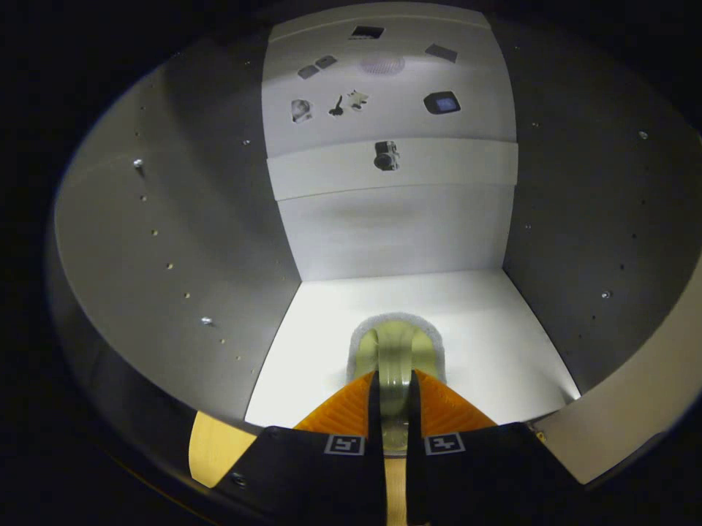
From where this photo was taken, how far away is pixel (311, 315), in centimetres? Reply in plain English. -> It's 33.0 cm away.
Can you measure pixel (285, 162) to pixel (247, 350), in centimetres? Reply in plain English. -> Roughly 27.6 cm.
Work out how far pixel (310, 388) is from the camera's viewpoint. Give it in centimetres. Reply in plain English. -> 21.8 cm or so.
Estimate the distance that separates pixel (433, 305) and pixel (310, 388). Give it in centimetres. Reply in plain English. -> Just about 20.1 cm.
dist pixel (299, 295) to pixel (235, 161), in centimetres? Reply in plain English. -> 25.0 cm or so.
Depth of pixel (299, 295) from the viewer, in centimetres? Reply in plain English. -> That's 38.1 cm.
